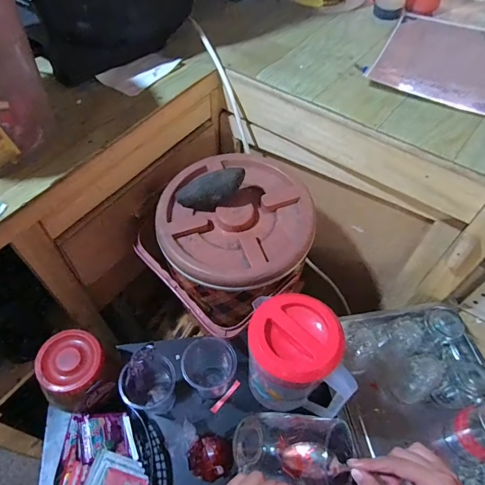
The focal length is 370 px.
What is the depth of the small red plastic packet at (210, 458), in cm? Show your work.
Edge pixels: (210, 434), (210, 482)
True size ≈ 8.0 cm
Size in pixels = 482 − 434 = 48 px
Distance = focal length × true size ÷ size in pixels = 370 × 8.0 ÷ 48 = 61.7 cm
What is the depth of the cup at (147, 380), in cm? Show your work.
Edge pixels: (149, 344), (149, 415)
True size ≈ 12.1 cm
Size in pixels = 415 − 344 = 71 px
Distance = focal length × true size ÷ size in pixels = 370 × 12.1 ÷ 71 = 63.1 cm
